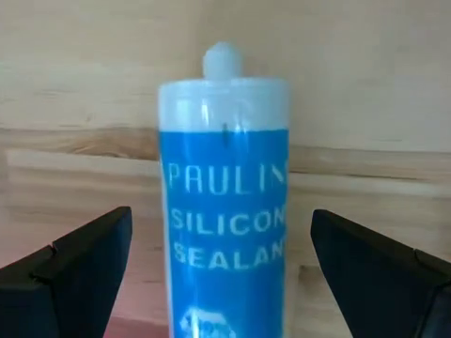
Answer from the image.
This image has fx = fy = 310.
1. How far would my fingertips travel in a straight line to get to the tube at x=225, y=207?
approximately 1.4cm
